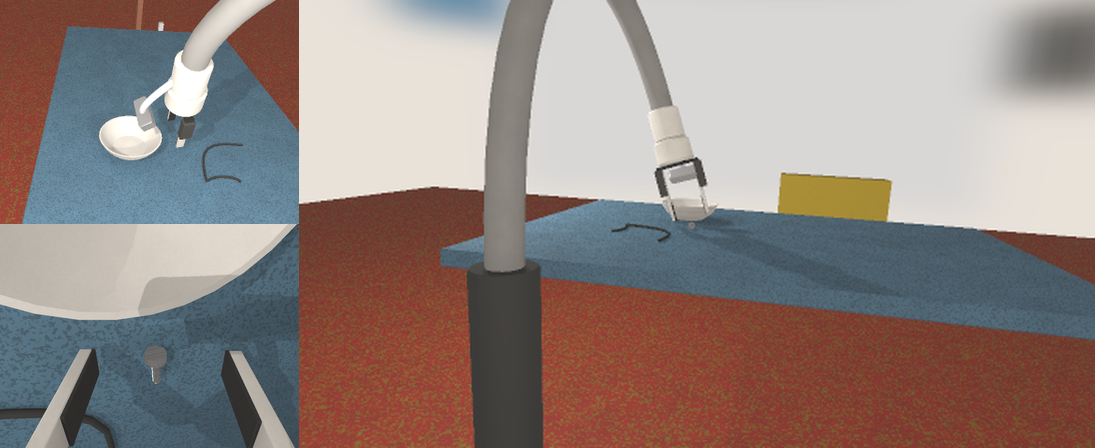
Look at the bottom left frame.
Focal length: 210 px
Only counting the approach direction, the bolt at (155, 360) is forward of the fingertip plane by 1.2 cm.
